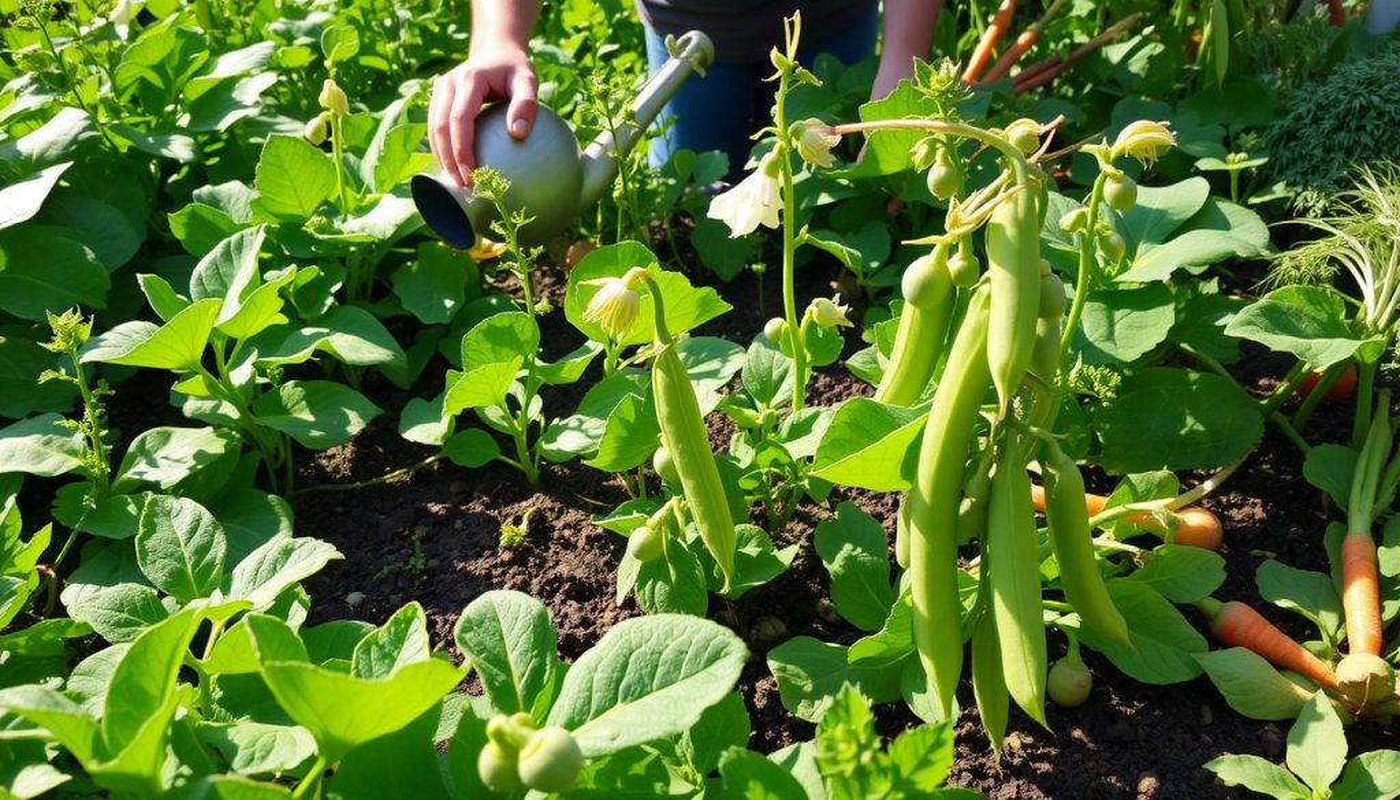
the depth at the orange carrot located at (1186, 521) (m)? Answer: 0.716 m
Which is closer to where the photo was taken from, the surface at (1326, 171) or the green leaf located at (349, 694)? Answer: the green leaf located at (349, 694)
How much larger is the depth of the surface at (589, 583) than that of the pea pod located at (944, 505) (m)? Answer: 0.171 m
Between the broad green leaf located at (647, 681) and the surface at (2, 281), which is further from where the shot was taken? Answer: the surface at (2, 281)
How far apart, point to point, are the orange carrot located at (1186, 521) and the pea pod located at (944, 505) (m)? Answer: 0.198 m
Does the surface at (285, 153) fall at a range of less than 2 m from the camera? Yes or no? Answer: yes
